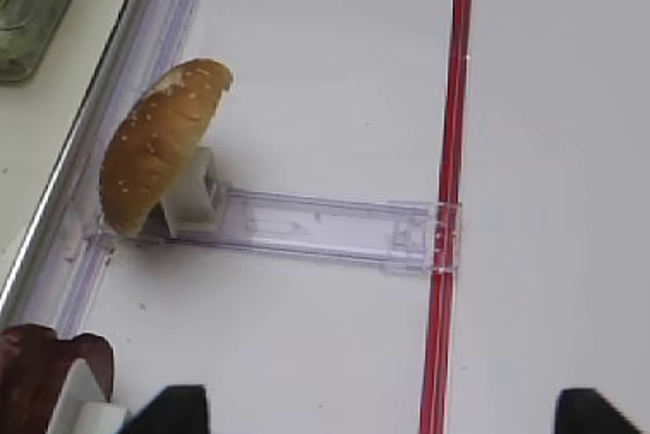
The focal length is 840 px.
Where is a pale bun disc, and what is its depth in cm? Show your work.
Pixel: (151, 144)
Endpoints: (104, 214), (212, 60)
Span in the image = sqrt((212 - 104)^2 + (214 - 60)^2) = 188 px
Real span ≈ 8.1 cm
Depth = focal length * real span / span in the image = 840 * 8.1 / 188 = 36.2 cm
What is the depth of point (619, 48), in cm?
48.8
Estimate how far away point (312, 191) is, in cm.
42.1
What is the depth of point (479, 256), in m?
0.401
